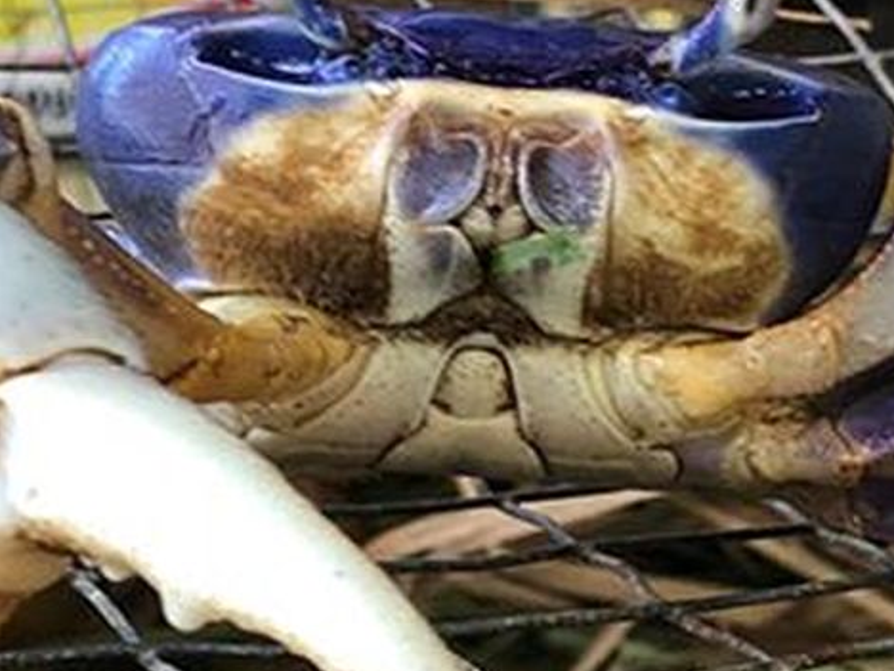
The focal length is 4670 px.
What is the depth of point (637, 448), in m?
0.538
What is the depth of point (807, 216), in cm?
52.7
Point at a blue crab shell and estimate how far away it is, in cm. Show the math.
Position in the image: (503, 79)
Edge pixels: (83, 134), (887, 190)
Size in pixels = √((887 − 83)² + (190 − 134)²) = 806 px
Actual size ≈ 9.0 cm
Depth = focal length × actual size / size in pixels = 4670 × 9.0 / 806 = 52.1 cm
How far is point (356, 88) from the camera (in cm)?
51.3
